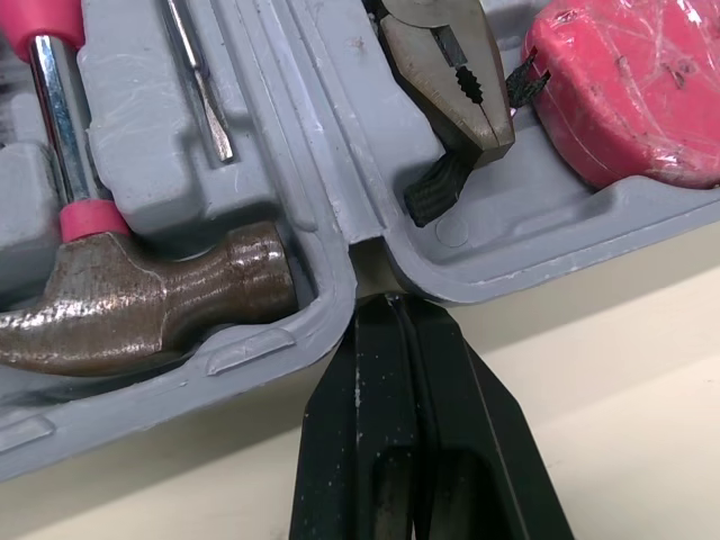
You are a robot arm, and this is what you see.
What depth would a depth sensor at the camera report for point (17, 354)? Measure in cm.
The photo places point (17, 354) at a depth of 7.6 cm.

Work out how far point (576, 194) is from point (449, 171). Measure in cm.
A string stretched from point (576, 194) to point (449, 171) would measure 3.9 cm.

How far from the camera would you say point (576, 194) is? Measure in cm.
Point (576, 194) is at a depth of 10.8 cm.

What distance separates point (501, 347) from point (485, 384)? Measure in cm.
In the real scene, point (501, 347) and point (485, 384) are separated by 3.6 cm, point to point.

